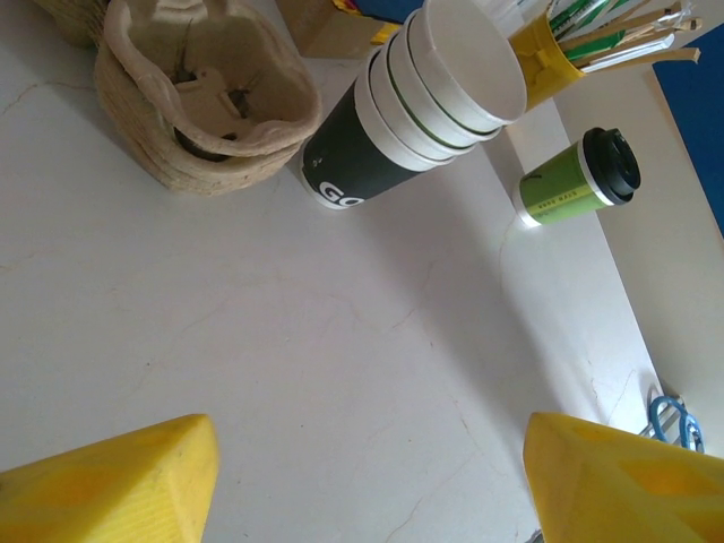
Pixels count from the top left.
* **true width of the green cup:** 7.2 centimeters
